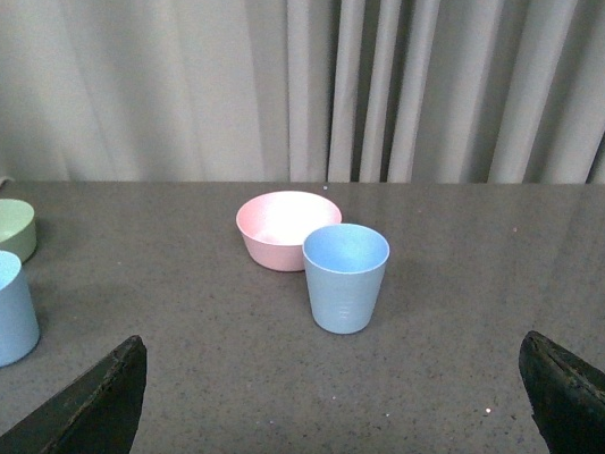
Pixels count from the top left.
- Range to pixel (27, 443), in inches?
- 2.5 in
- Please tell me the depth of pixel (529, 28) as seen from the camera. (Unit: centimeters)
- 60.5 cm
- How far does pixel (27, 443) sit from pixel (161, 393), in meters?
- 0.328 m
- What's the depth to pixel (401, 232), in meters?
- 0.585 m
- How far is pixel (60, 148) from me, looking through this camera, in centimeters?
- 70.5 cm
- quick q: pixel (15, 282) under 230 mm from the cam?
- nope
